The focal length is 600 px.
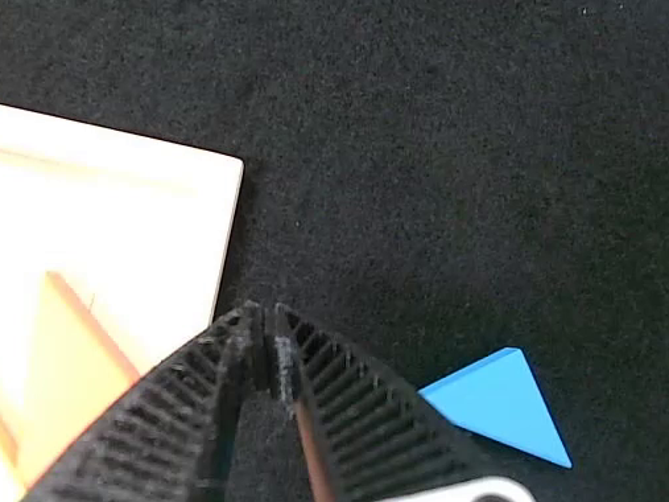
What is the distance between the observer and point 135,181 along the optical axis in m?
0.16

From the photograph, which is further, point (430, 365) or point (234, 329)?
point (430, 365)

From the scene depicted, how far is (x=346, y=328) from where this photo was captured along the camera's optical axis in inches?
6.37

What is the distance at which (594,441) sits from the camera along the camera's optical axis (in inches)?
6.62

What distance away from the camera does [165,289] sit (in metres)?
0.15

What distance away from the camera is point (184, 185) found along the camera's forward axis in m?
0.16

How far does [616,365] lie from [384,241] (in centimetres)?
7.3

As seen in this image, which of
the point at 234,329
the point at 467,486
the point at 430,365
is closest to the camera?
the point at 467,486

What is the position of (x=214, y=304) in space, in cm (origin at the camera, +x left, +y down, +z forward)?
(3.2, 1.4, 15.7)

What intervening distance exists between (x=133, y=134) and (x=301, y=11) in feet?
0.19

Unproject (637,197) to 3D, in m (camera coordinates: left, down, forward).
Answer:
(-0.086, -0.015, 0.174)

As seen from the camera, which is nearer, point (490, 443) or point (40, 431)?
point (40, 431)

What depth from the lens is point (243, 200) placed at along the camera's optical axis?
0.16 m

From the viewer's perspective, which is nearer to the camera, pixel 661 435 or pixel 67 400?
pixel 67 400

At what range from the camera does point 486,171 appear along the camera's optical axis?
16.9 centimetres

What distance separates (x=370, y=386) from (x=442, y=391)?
5.7cm

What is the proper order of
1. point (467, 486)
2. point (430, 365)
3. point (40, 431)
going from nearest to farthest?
1. point (467, 486)
2. point (40, 431)
3. point (430, 365)

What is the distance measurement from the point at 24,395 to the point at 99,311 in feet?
0.09

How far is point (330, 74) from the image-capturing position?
0.17m

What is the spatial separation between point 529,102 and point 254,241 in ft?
0.29

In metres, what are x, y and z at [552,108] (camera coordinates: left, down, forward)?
(-0.062, -0.040, 0.173)

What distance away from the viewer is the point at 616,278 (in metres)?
0.17

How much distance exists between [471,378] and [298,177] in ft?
0.23
